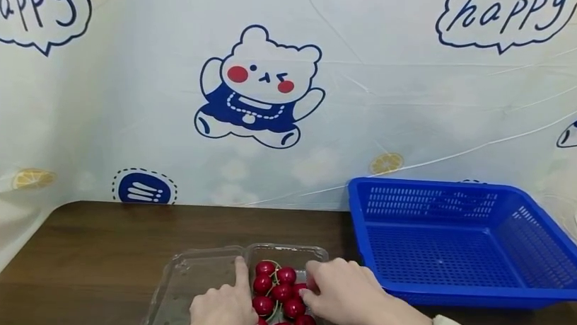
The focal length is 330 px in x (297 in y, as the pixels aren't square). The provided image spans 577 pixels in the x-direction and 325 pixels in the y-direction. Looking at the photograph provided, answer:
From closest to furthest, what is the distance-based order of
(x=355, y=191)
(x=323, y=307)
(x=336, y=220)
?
(x=323, y=307), (x=355, y=191), (x=336, y=220)

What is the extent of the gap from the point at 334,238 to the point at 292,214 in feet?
0.39

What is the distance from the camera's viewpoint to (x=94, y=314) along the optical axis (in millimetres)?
462

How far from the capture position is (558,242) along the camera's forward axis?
0.52 metres

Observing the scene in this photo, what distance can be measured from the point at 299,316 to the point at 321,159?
11.60 inches

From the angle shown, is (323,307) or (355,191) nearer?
(323,307)

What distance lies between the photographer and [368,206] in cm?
64.5

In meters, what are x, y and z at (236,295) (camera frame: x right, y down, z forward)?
(-0.065, 0.187, 0.409)

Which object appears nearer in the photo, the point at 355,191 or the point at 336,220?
the point at 355,191

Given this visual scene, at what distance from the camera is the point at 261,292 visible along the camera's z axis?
49.9cm

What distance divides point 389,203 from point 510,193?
0.23 metres

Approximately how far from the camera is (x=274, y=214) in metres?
0.71

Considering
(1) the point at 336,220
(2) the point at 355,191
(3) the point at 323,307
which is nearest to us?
(3) the point at 323,307

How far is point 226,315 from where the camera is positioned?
37.1cm

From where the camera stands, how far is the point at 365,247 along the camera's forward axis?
18.65 inches

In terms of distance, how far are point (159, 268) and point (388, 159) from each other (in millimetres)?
448

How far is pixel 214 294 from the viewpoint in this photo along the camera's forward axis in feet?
1.35

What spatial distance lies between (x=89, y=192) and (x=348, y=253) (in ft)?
1.72

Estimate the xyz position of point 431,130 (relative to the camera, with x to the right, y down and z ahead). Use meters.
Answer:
(0.243, -0.061, 0.564)

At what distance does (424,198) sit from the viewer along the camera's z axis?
0.65m

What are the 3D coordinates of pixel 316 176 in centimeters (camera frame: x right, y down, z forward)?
(5.4, 3.1, 63.9)

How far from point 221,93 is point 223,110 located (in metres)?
0.03
